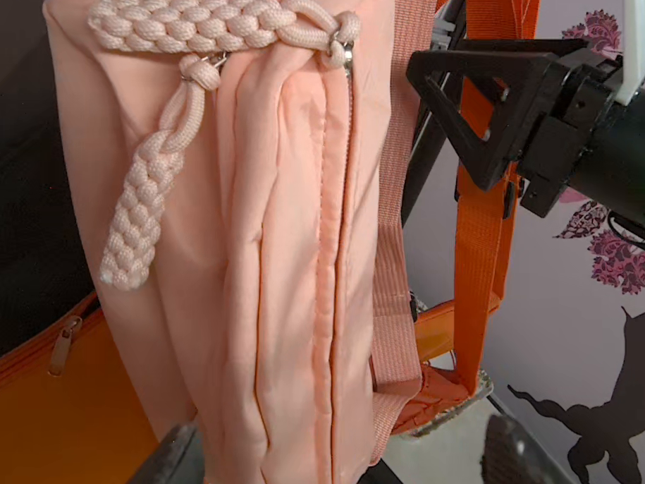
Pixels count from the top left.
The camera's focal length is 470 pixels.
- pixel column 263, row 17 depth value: 0.128m
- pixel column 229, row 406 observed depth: 0.162m
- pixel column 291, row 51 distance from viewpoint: 0.135m
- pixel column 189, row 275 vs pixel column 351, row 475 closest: Pixel column 189, row 275
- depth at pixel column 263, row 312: 0.152m
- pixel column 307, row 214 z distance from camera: 0.153m
